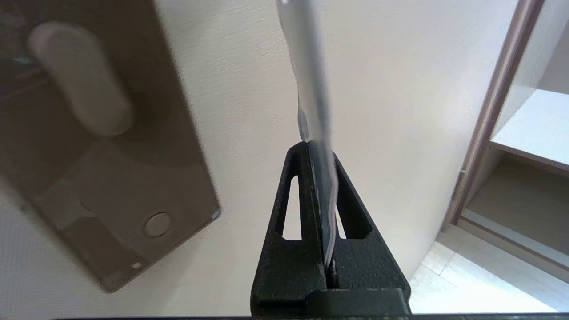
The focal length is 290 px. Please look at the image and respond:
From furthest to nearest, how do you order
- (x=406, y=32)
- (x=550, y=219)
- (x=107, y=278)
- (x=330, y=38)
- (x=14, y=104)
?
1. (x=550, y=219)
2. (x=406, y=32)
3. (x=330, y=38)
4. (x=107, y=278)
5. (x=14, y=104)

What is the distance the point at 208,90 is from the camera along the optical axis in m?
0.205

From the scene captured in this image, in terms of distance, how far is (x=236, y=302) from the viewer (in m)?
0.314

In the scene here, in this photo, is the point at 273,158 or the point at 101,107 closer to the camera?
the point at 101,107

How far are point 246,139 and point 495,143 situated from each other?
960mm

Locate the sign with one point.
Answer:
[309,71]

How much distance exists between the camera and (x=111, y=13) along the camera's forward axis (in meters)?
0.127

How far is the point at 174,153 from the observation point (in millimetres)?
177

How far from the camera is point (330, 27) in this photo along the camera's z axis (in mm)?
272

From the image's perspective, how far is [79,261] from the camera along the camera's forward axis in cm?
16.6

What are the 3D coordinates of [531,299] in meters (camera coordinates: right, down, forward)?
(0.816, 0.448, 0.963)

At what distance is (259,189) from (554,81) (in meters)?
1.335

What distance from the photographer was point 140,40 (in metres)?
0.139

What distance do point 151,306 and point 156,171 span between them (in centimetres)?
12.9

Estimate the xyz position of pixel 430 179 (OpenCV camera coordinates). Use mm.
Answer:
(361, 39, 727)

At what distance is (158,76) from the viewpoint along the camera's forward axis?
0.498 ft

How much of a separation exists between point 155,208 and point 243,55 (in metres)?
0.124

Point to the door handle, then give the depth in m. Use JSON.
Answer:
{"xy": [80, 80], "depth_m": 0.128}

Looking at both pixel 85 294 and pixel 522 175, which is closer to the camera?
pixel 85 294
